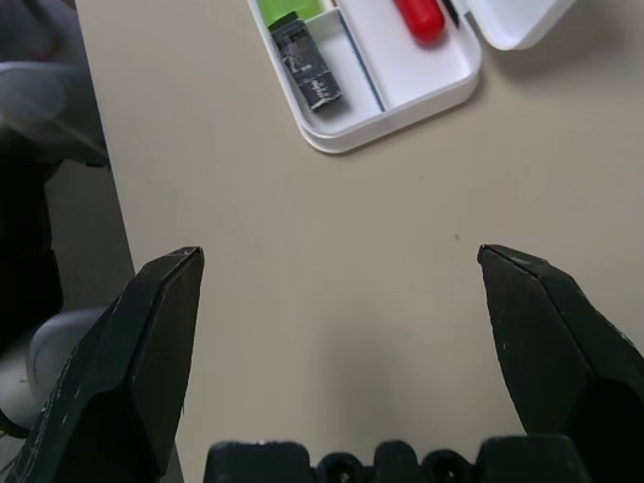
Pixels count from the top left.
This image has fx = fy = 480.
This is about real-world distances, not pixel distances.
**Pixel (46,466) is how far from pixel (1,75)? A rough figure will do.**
45 centimeters

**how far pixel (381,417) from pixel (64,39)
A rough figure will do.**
152 centimeters

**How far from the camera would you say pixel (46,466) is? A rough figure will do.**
6 centimeters

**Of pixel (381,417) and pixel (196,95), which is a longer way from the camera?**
Pixel (196,95)

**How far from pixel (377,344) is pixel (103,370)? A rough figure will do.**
14 centimeters

